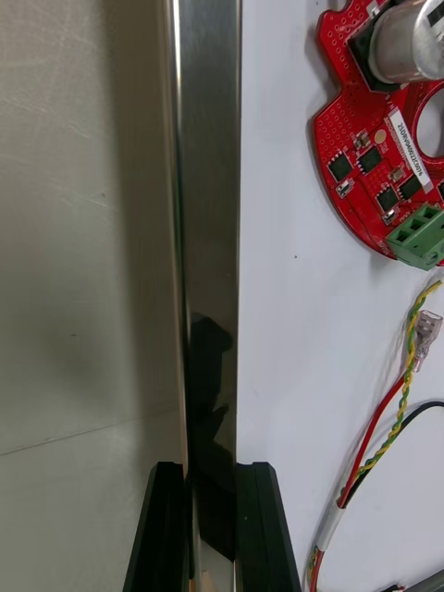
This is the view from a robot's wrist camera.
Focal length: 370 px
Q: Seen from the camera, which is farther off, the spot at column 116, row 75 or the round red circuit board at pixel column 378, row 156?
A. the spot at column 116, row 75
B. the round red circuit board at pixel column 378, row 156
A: B.
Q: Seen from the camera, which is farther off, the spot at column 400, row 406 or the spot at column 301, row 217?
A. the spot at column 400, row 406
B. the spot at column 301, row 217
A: A.
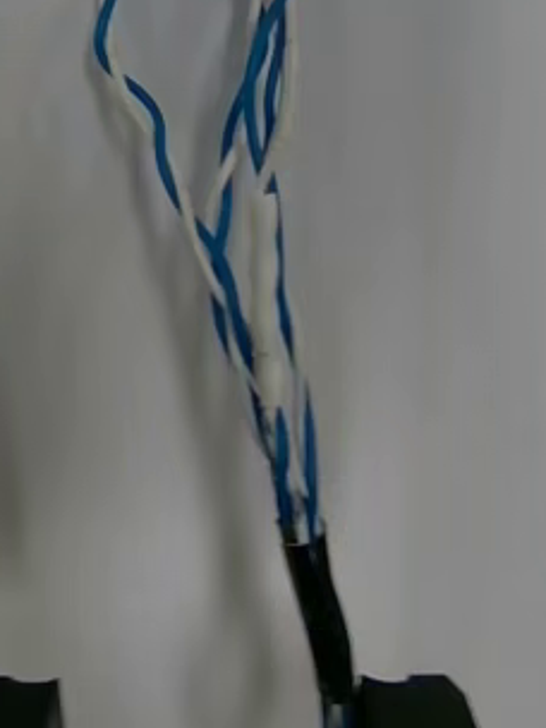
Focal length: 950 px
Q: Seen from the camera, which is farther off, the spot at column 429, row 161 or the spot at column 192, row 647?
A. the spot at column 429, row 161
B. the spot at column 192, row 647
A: B.
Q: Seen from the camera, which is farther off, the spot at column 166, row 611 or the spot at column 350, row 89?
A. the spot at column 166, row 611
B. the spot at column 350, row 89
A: A.
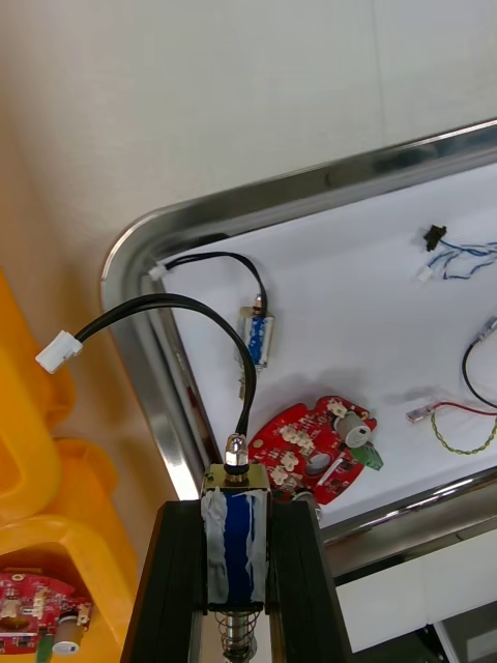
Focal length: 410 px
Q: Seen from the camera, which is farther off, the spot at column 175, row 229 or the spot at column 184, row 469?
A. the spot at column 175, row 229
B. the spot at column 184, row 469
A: B.
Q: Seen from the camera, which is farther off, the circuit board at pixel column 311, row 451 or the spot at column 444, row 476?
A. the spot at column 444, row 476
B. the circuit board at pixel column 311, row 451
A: A.
